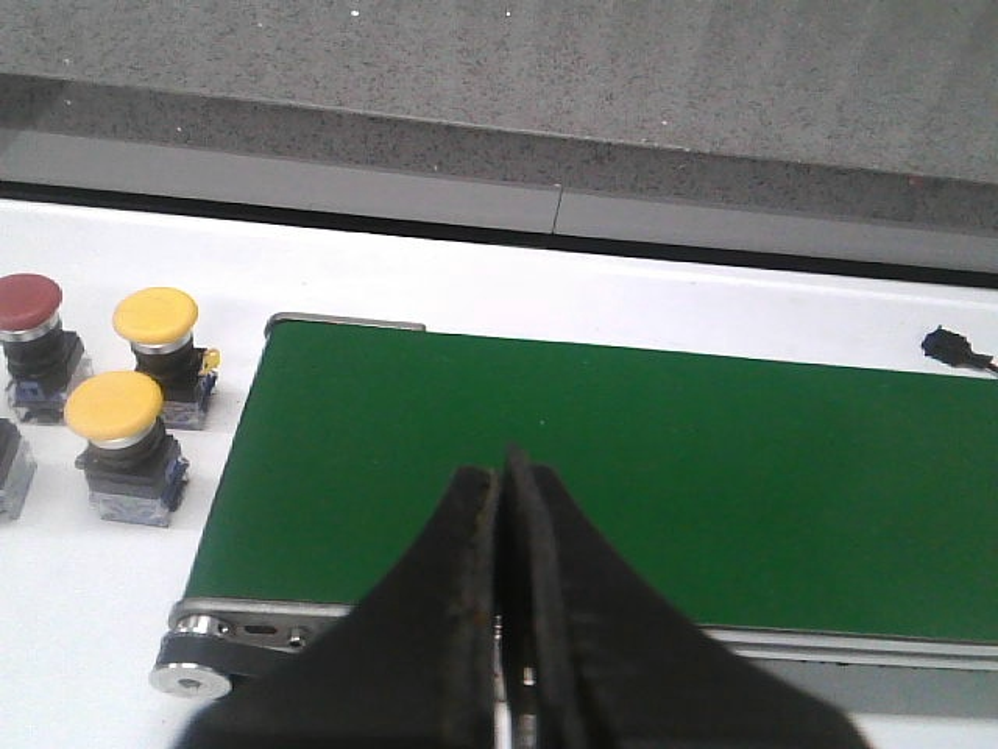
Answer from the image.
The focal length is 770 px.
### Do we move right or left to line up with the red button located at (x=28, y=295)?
left

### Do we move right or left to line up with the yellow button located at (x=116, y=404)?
left

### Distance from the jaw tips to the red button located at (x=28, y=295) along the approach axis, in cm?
26.1

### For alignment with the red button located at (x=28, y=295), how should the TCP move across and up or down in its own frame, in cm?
left by 22.1 and down by 3.7

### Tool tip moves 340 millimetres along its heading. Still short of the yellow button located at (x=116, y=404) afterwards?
No.

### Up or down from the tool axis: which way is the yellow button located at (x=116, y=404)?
down

